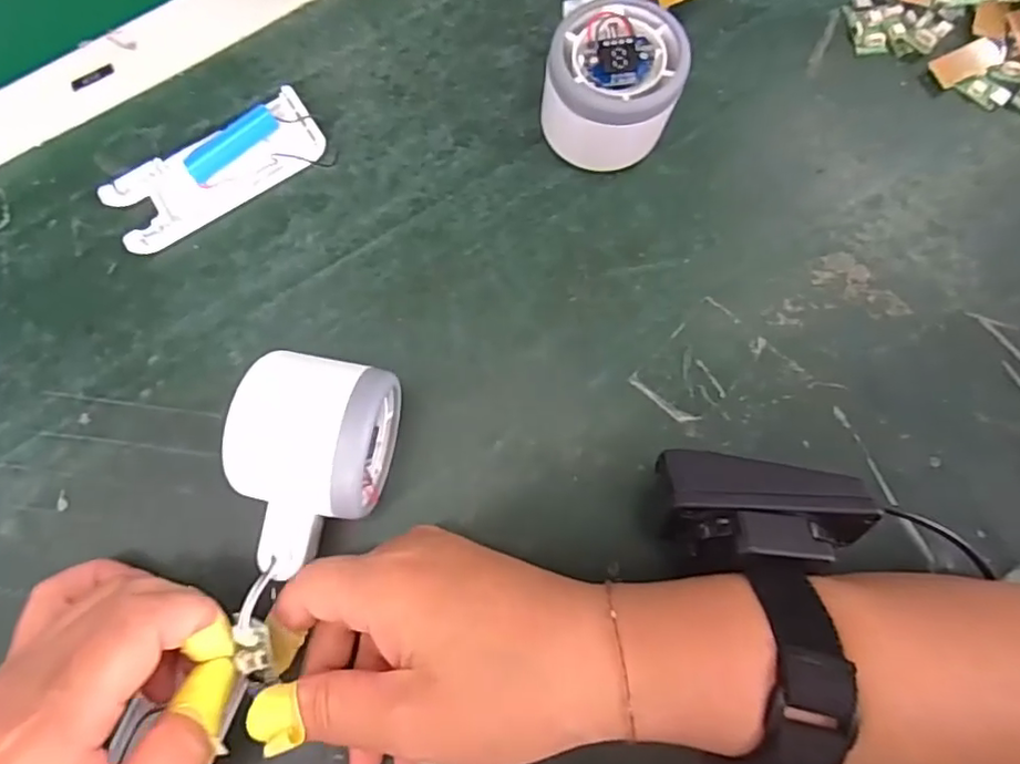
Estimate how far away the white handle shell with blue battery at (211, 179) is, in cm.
31.1
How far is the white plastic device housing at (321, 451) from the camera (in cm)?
24.6
